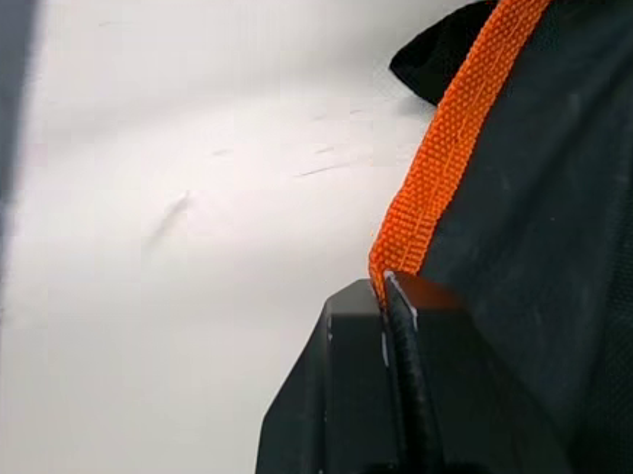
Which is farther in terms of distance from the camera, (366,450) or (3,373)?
(3,373)

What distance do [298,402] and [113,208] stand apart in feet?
0.331

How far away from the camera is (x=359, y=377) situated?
0.065 metres

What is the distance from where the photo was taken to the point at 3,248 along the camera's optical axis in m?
0.149

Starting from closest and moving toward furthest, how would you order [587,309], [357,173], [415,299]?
[415,299]
[587,309]
[357,173]

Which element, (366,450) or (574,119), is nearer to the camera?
(366,450)

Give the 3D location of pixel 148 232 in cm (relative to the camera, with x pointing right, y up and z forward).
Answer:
(-4.2, 0.1, 14.4)

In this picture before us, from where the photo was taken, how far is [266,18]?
180mm

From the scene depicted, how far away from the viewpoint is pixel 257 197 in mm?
143

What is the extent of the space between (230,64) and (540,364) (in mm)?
121

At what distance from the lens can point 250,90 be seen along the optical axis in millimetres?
164

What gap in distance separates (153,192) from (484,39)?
0.292 ft

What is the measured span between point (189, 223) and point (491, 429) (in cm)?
10.0

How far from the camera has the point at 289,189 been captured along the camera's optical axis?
14.3 cm

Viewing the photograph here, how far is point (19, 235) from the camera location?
15.0cm

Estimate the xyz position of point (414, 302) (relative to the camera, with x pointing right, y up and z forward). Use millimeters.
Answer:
(13, -9, 78)

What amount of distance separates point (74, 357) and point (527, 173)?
10.7 centimetres

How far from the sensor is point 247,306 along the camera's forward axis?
0.127 meters

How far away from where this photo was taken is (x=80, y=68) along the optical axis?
0.183 metres

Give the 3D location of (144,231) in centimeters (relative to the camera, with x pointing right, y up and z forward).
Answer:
(-4.3, 0.1, 14.4)

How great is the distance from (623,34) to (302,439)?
0.123 meters

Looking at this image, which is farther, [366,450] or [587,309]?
[587,309]

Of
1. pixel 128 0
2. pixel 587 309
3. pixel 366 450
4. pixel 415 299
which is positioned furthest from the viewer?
pixel 128 0
